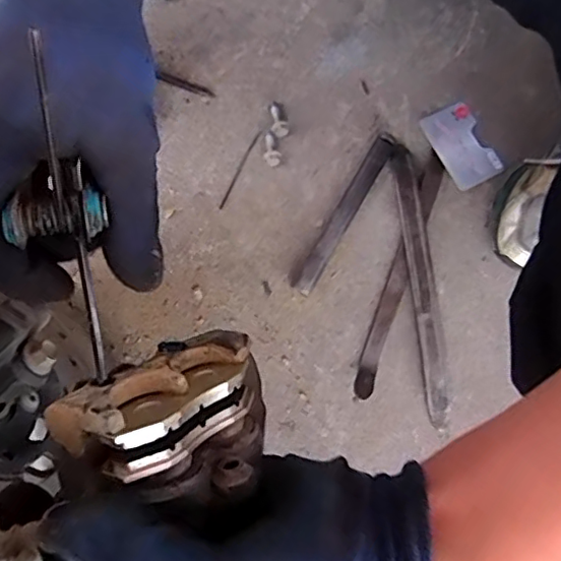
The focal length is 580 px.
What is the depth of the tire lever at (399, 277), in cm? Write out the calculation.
Edge pixels: (438, 157), (358, 398)
True span ≈ 26.1 cm
Span in the image = √((438 - 358)² + (398 - 157)²) = 254 px
Depth = focal length · true span / span in the image = 580 · 26.1 / 254 = 59.6 cm
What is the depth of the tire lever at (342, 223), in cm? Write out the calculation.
Edge pixels: (389, 137), (298, 291)
True span ≈ 18.8 cm
Span in the image = √((389 - 298)² + (291 - 137)²) = 179 px
Depth = focal length · true span / span in the image = 580 · 18.8 / 179 = 60.9 cm
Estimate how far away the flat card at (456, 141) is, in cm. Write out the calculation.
Edge pixels: (439, 110), (483, 182)
True span ≈ 9.2 cm
Span in the image = √((483 - 439)² + (182 - 110)²) = 84 px
Depth = focal length · true span / span in the image = 580 · 9.2 / 84 = 63.5 cm
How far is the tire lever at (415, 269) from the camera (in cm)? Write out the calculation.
Edge pixels: (401, 145), (443, 430)
True span ≈ 29.2 cm
Span in the image = √((443 - 401)² + (430 - 145)²) = 288 px
Depth = focal length · true span / span in the image = 580 · 29.2 / 288 = 58.8 cm
